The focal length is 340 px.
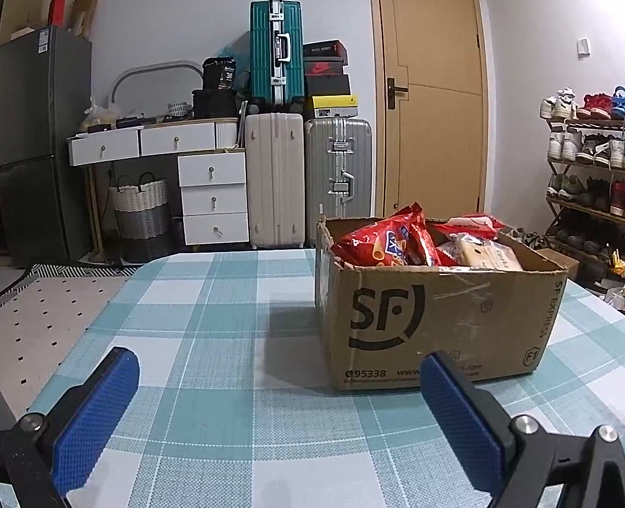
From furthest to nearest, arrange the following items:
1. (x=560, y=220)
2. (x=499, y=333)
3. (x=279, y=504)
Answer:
(x=560, y=220) → (x=499, y=333) → (x=279, y=504)

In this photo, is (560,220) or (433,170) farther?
(433,170)

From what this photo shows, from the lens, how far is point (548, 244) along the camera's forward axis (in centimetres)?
187.1

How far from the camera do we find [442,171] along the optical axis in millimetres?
2742

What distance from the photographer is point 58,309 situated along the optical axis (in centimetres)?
140.1

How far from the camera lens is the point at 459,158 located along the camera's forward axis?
2.726m

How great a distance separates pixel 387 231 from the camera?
30.4 centimetres

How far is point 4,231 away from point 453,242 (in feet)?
9.314

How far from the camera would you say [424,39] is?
232.8 centimetres

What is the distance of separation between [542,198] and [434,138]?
41.11 inches

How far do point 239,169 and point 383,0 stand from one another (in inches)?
75.16

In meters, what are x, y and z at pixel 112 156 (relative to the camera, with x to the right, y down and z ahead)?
(-1.186, -0.592, 1.714)

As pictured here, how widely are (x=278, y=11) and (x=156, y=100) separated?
1.010 m

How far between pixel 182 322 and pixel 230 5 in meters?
2.385

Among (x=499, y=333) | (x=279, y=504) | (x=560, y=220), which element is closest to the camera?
(x=279, y=504)

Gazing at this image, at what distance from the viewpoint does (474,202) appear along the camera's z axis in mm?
2887

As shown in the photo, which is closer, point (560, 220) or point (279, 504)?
point (279, 504)

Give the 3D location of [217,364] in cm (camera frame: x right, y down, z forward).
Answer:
(-10.0, 11.9, 33.9)

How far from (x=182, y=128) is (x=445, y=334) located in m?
1.915

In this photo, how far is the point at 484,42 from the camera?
7.753ft

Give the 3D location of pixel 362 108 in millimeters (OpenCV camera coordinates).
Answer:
(392, -1084, 2350)

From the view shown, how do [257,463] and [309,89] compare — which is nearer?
[257,463]

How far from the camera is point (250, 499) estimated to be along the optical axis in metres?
0.187
